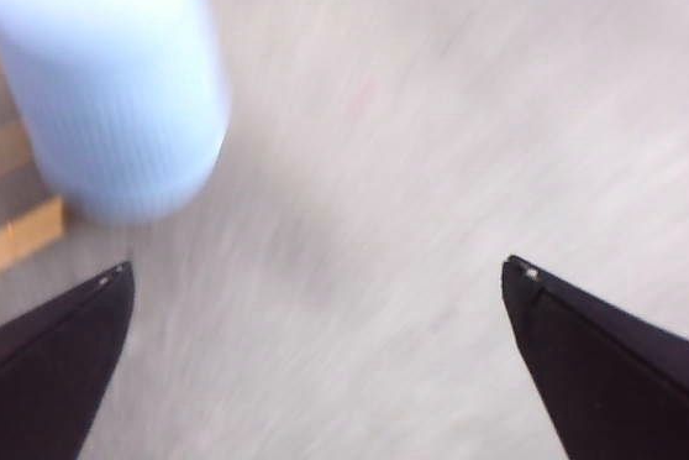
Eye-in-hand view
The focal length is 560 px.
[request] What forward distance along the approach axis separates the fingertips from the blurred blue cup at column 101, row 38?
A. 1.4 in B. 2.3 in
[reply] A
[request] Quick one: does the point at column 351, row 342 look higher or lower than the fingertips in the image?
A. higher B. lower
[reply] B
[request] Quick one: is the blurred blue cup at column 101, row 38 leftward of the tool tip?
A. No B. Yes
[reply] B
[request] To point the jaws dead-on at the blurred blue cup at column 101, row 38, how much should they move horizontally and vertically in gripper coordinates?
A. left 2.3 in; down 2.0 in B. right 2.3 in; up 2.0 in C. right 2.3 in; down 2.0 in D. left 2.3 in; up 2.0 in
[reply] D
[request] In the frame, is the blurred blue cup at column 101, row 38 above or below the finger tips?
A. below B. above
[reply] B
